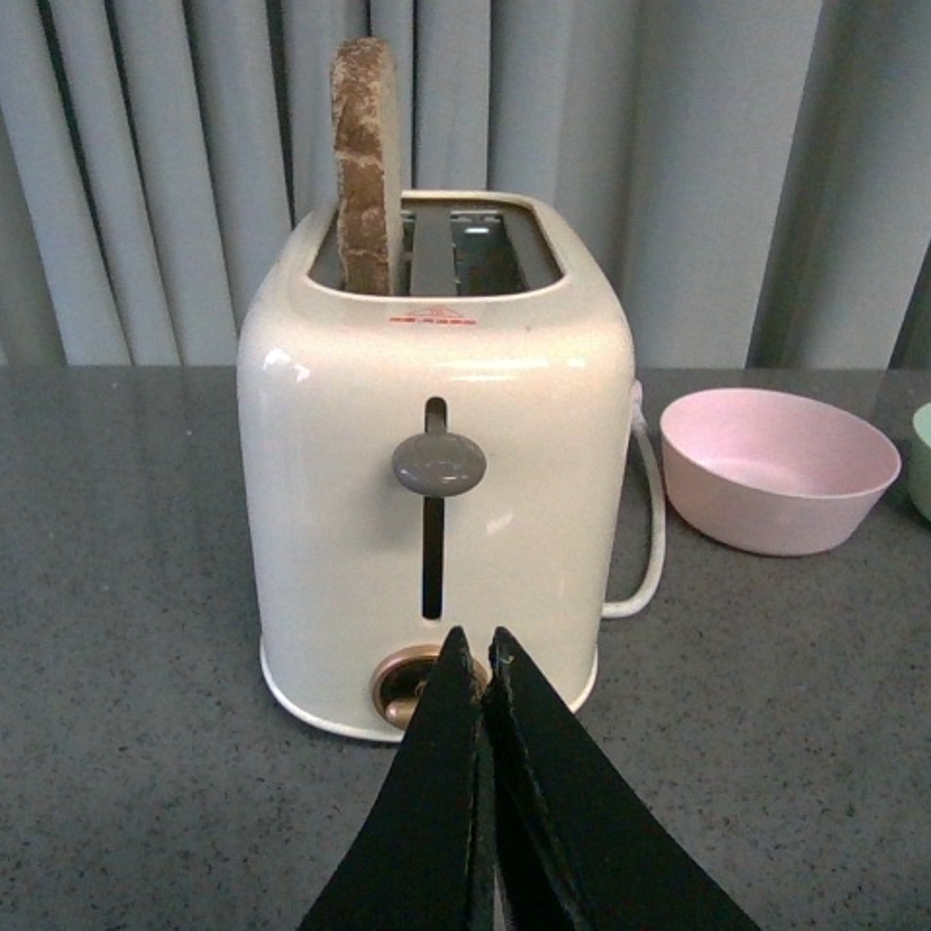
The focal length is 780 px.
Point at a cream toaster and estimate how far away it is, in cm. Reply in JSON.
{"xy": [435, 431], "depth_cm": 21.1}
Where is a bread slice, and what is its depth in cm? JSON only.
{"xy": [361, 78], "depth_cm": 26.8}
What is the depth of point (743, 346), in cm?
60.7
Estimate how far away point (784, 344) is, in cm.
63.0
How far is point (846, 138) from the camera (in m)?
0.535
